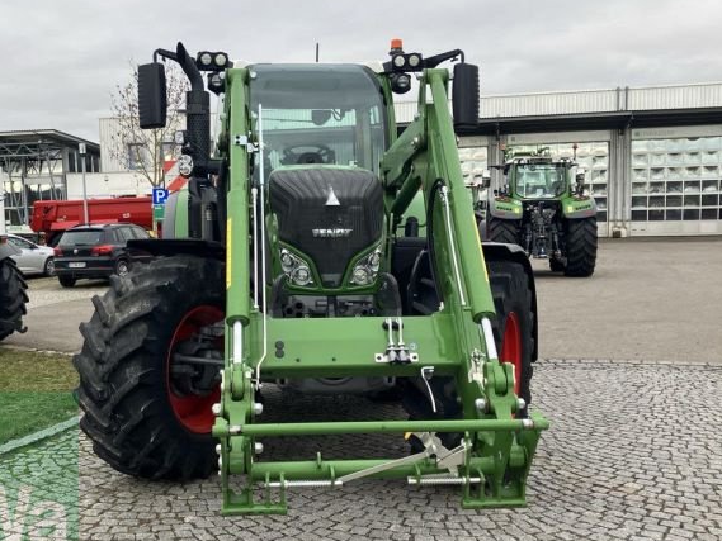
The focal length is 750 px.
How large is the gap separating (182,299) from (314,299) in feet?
2.48

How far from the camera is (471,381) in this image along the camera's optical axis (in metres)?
3.70

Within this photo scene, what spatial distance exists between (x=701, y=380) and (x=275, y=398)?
4.15 metres

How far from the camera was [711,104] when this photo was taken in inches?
1437

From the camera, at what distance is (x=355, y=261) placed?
14.4 feet

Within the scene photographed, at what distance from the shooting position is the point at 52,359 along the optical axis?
848 cm

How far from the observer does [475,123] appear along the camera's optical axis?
4.89 meters

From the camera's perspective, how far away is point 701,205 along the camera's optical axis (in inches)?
1383

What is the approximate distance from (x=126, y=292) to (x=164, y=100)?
1.48 meters

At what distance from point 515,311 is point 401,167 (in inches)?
47.8

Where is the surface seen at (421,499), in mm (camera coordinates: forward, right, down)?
(4155, 335, 1271)

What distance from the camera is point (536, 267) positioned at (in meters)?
21.5

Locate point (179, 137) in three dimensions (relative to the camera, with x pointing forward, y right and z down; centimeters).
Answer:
(595, -144, -106)

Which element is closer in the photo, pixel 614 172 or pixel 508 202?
pixel 508 202

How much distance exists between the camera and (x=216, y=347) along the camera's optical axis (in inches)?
173

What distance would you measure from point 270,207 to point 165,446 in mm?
1518

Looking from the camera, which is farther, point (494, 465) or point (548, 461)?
point (548, 461)

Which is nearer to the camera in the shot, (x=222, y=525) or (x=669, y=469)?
(x=222, y=525)

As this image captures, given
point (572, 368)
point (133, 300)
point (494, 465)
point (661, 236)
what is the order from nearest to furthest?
point (494, 465) < point (133, 300) < point (572, 368) < point (661, 236)

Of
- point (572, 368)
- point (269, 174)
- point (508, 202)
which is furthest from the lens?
point (508, 202)

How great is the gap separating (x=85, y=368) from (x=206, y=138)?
2320mm

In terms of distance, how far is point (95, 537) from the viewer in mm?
3563

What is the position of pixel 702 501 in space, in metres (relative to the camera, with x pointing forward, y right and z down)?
(4.26, 1.87, 1.27)
